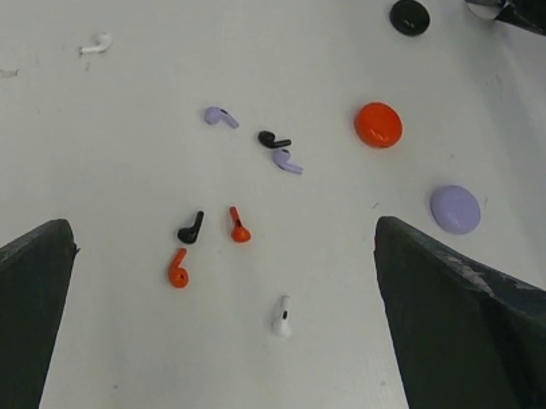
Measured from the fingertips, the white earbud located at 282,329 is 0.29 meters away.
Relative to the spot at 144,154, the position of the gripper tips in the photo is lower.
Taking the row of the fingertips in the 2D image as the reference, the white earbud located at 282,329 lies below it.
